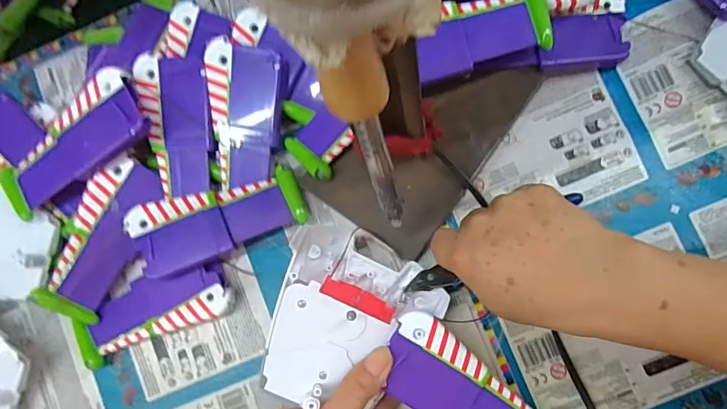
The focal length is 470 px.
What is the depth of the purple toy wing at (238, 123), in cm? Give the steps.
Opposite edges: (228, 39), (247, 187)
True size ≈ 10.6 cm
Size in the image = sqrt((247 - 228)^2 + (187 - 39)^2) = 149 px
Depth = focal length * true size / size in the image = 470 * 10.6 / 149 = 33.4 cm
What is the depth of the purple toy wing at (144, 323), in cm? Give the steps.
Opposite edges: (77, 340), (226, 279)
True size ≈ 11.7 cm
Size in the image = sqrt((226 - 77)^2 + (340 - 279)^2) = 161 px
Depth = focal length * true size / size in the image = 470 * 11.7 / 161 = 34.2 cm
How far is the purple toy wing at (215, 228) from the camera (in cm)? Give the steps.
Opposite edges: (135, 247), (300, 189)
True size ≈ 12.3 cm
Size in the image = sqrt((300 - 135)^2 + (247 - 189)^2) = 175 px
Depth = focal length * true size / size in the image = 470 * 12.3 / 175 = 33.0 cm
